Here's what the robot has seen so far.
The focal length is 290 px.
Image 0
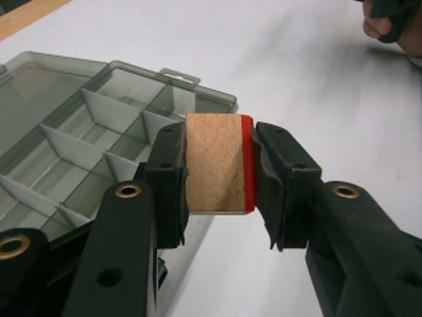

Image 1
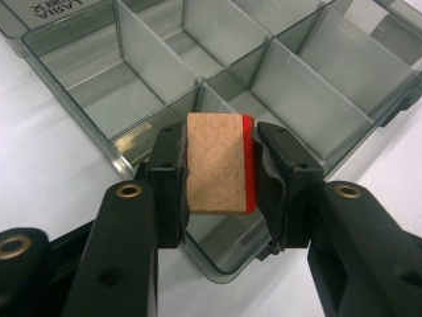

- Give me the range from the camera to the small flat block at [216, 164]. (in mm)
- 93 mm
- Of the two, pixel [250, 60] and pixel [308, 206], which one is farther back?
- pixel [250, 60]
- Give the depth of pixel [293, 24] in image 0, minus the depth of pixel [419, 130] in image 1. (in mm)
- 215 mm
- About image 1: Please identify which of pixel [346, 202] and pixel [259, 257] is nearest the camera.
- pixel [346, 202]
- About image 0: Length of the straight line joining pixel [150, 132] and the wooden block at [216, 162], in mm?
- 165 mm
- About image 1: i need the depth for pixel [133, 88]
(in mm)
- 167 mm
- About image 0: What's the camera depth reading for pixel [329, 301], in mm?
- 67 mm
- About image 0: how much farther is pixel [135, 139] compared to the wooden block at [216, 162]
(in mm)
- 142 mm
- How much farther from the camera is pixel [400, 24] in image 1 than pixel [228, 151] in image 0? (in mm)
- 92 mm
